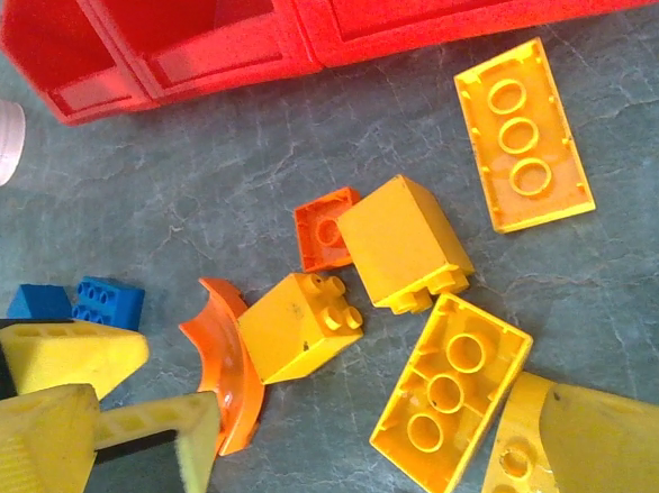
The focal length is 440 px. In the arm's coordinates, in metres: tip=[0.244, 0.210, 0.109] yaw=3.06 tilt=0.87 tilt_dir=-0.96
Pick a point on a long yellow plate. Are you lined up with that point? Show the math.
Long yellow plate: at (523, 133)
Spot straight below the gripper: (448, 373)
Offset right in the image ≈ 0.028 m
Offset up in the image ≈ 0.084 m
Image right, in the arm's axes = (cos(yaw), sin(yaw)) = (cos(3.06), sin(3.06)) = (-0.997, 0.082)
Image up, in the arm's axes = (-sin(yaw), cos(yaw)) = (-0.082, -0.997)
Move = offset right × image right + offset up × image up = 0.028 × (-0.997, 0.082) + 0.084 × (-0.082, -0.997) = (-0.035, -0.081) m
New position = tip + move = (0.244, 0.210) + (-0.035, -0.081) = (0.209, 0.129) m
Length of the move = √((-0.035)² + (-0.081)²) = 0.088 m
Lined up (within 0.02 m)? 0.088 ≥ 0.02, so no
